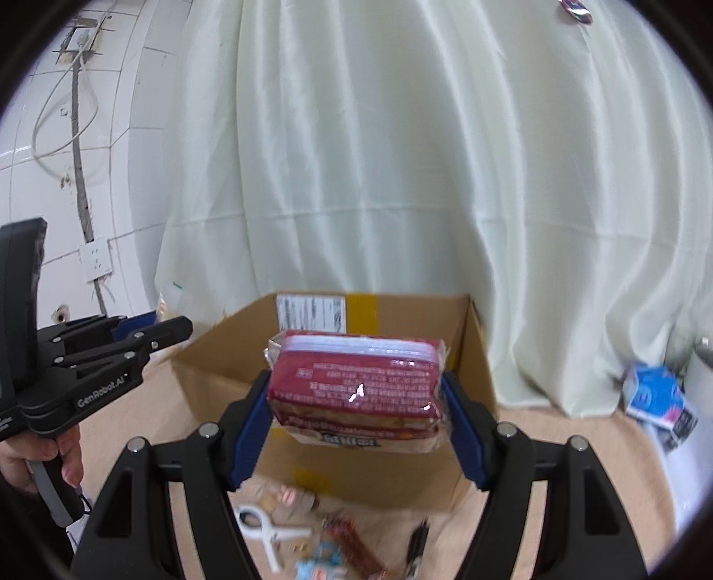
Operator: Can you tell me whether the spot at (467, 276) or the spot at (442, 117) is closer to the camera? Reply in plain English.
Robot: Going with the spot at (442, 117).
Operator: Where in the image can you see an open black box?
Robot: I'd need a view that shows the open black box, and this one doesn't.
